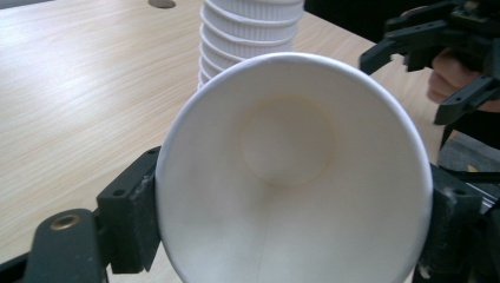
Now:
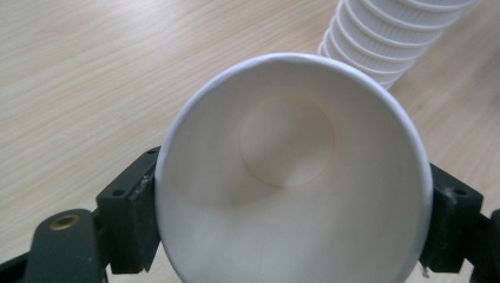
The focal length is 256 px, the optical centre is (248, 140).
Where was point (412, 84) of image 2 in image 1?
hidden
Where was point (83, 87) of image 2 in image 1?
out of view
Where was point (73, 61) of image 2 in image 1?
out of view
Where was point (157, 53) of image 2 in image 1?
[36, 136]
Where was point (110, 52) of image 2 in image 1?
out of view
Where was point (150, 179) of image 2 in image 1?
on the gripper
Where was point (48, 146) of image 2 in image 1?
out of view
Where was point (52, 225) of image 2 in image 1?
on the gripper
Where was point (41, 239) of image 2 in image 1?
on the gripper
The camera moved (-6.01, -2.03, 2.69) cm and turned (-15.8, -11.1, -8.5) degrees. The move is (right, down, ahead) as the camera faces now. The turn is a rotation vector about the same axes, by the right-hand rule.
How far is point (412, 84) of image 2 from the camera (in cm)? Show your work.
Match in image 1: hidden, so can't triangulate
Depth by eye ≈ 24.4 cm
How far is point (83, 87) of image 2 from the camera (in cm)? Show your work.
Match in image 1: out of view, so can't triangulate
Depth by eye ≈ 20.7 cm
